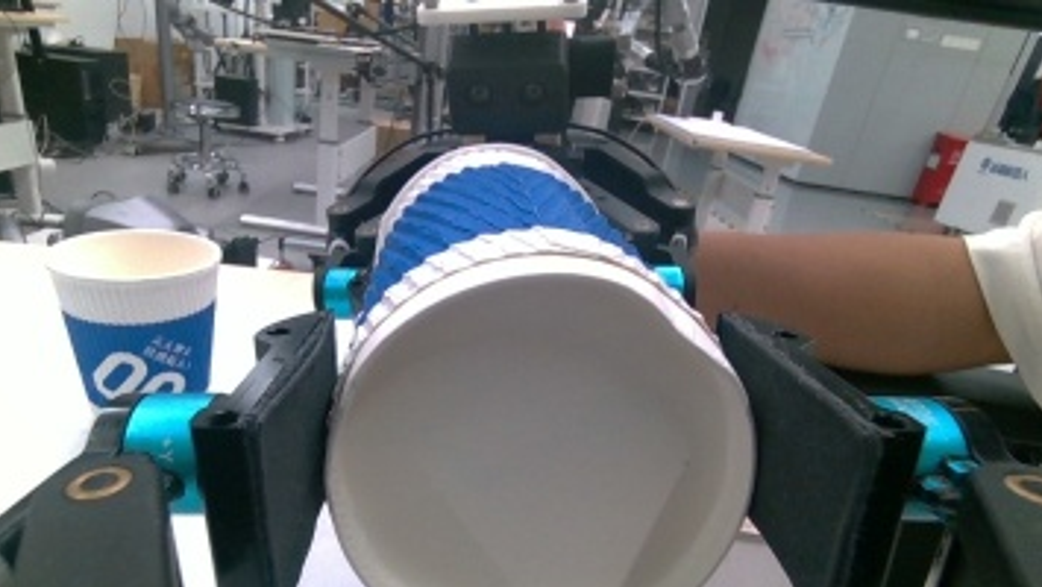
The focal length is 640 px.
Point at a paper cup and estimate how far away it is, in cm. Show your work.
Position in the image: (538, 471)
Opposite edges: (356, 569), (661, 285)
Size in pixels = √((661 − 356)² + (569 − 285)²) = 417 px
Real size ≈ 5.8 cm
Distance from the camera = focal length × real size / size in pixels = 640 × 5.8 / 417 = 8.9 cm
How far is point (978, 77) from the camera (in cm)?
379.2
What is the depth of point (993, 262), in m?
0.334
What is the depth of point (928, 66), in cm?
381.6
